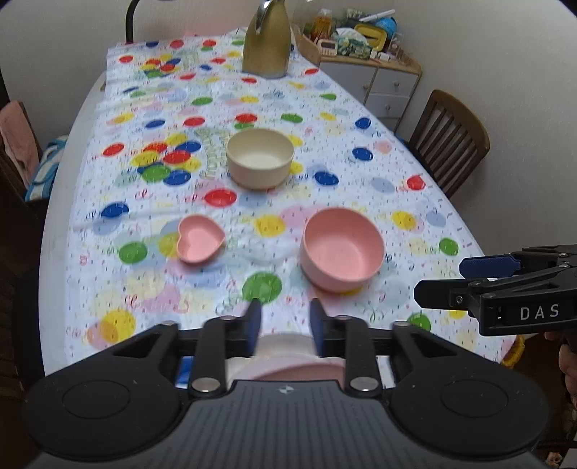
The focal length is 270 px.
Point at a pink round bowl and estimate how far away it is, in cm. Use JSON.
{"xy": [342, 249], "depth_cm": 38.8}
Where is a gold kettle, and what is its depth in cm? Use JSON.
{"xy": [267, 43], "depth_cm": 59.3}
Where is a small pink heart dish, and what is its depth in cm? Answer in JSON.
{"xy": [199, 243], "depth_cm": 36.3}
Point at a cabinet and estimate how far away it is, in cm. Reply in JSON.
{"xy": [375, 83], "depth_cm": 98.0}
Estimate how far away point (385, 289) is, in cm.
36.7
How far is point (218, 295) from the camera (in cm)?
32.8
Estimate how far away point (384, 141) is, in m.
0.56
